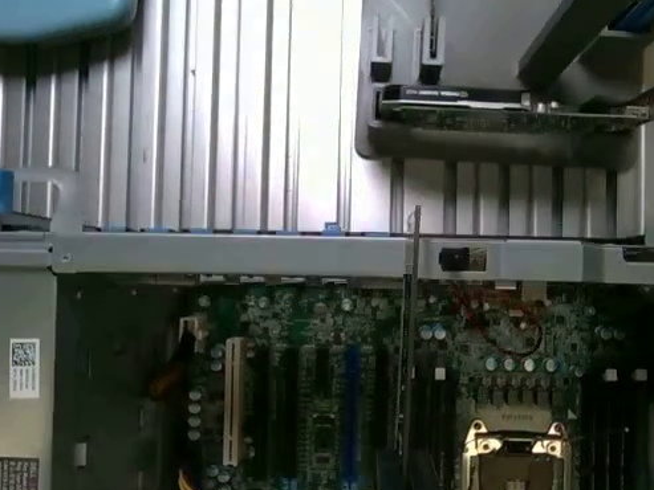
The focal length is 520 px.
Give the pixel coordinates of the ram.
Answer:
(410, 344)

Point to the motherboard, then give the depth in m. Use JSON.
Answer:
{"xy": [323, 397], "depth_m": 0.365}

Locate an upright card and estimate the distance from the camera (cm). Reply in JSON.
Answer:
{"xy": [507, 110], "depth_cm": 30.7}

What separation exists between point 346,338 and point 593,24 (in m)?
0.247

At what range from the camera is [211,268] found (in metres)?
0.221

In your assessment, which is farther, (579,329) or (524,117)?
(579,329)

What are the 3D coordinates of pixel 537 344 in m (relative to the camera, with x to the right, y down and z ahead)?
(0.148, 0.070, 0.353)

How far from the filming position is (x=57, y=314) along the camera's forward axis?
0.756 feet

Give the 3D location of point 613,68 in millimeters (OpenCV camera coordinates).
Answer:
(212, -131, 378)

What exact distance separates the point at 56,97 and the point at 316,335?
10.55 inches

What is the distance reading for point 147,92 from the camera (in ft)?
1.335

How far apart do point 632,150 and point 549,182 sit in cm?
6.6

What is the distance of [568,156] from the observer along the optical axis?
1.243 ft

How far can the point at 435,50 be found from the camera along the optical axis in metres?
0.367

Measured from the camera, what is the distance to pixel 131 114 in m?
0.406

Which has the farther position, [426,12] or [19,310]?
[426,12]

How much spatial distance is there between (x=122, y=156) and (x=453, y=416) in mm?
308

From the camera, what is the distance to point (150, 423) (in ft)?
1.080

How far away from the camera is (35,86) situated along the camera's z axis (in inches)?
16.28

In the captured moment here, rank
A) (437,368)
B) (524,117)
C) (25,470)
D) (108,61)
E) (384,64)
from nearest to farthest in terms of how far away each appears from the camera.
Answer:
(25,470)
(524,117)
(437,368)
(384,64)
(108,61)
